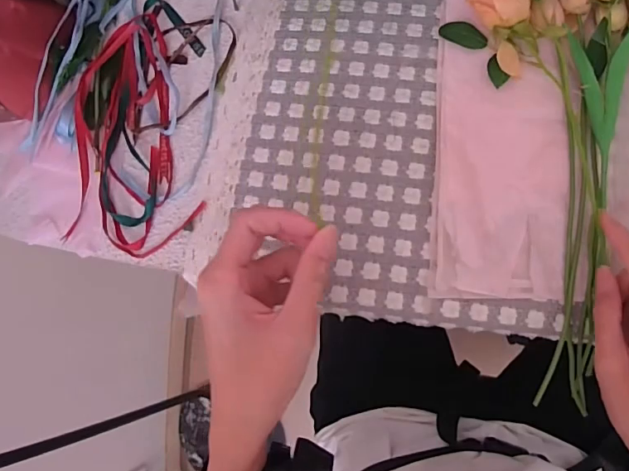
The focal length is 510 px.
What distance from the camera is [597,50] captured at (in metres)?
0.319

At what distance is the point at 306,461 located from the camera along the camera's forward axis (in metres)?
0.337

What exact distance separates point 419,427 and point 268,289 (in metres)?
0.359

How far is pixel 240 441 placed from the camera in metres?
0.292

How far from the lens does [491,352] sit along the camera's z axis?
74.3 centimetres

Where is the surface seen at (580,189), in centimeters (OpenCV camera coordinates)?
(18.9, -3.4, 32.8)

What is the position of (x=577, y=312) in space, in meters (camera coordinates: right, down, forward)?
(0.185, 0.056, 0.326)

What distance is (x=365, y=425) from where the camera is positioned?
607 mm

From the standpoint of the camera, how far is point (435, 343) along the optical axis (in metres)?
0.760

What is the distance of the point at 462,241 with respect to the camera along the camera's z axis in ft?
1.115

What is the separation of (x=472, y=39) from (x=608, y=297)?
0.709ft

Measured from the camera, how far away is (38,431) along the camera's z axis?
1740 mm

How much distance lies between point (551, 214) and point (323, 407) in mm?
493

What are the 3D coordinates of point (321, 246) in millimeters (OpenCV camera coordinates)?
(4, 7, 297)

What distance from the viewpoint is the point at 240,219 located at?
29.6 cm
